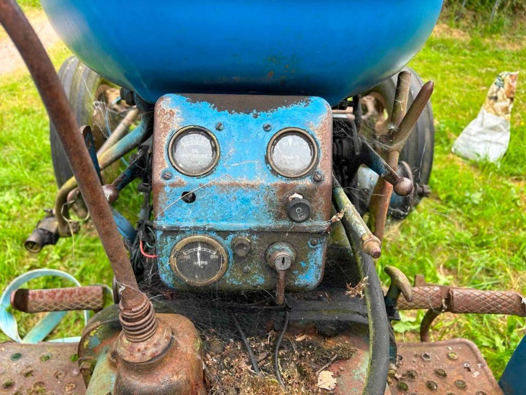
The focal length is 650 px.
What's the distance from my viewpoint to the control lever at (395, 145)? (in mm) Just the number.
866
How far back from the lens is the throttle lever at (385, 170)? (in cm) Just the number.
82.7
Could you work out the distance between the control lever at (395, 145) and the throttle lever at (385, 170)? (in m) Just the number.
0.056
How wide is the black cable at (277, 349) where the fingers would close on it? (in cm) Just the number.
0.5
